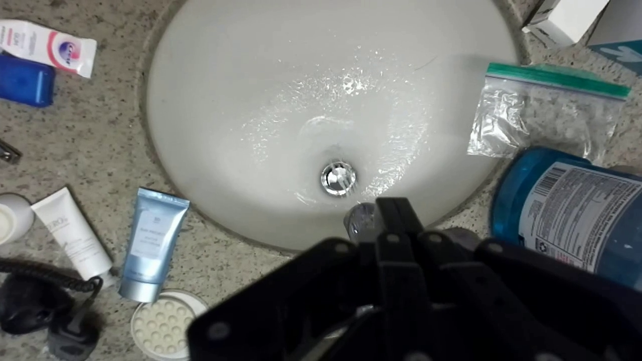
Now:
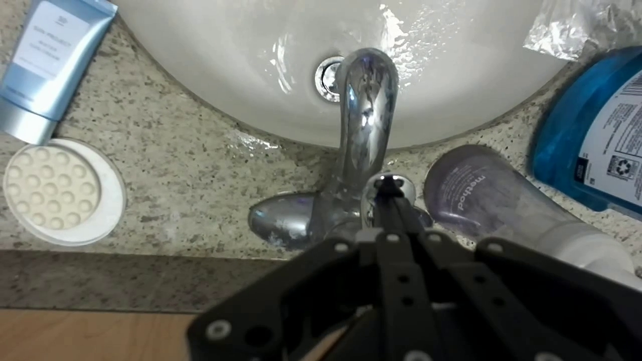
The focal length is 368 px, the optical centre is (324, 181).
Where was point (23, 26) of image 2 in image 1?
[132, 228]
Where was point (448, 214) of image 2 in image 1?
hidden
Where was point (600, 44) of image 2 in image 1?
[519, 144]
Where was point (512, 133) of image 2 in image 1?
[474, 214]
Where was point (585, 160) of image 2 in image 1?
[522, 237]
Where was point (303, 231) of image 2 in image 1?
hidden
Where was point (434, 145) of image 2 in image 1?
hidden
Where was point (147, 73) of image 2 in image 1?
[214, 235]
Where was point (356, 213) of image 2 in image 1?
hidden
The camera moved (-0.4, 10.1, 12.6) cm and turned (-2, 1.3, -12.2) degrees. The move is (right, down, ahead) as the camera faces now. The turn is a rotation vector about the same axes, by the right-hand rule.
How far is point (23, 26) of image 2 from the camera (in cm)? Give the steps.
In image 1: (132, 228)
Lens distortion: small
With the camera's turn undone = (132, 228) rotated by (2, -1.3, 12.2) degrees = (117, 173)
Shift in y = 173 − 26 = 147 px
Pixels from centre = 173 − 181 = -8 px
Depth = (focal length × move down − pixels from centre × move ahead) ÷ shift = (368 × 10.1 − (-8) × 12.6) ÷ 147 = (3716.8 − (-100.8)) ÷ 147 = 3817.6 ÷ 147 = 26.0 cm
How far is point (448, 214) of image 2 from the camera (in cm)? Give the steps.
In image 1: hidden, so can't triangulate
Depth ≈ 29.6 cm
